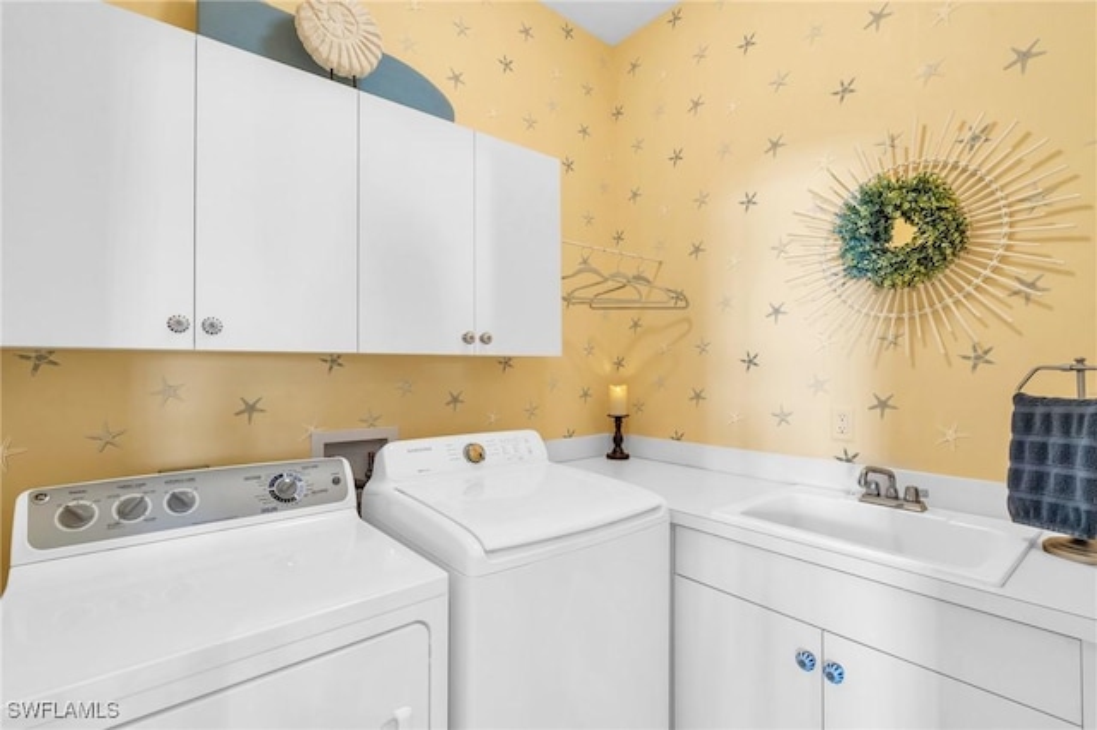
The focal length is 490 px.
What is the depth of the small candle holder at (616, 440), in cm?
229.1
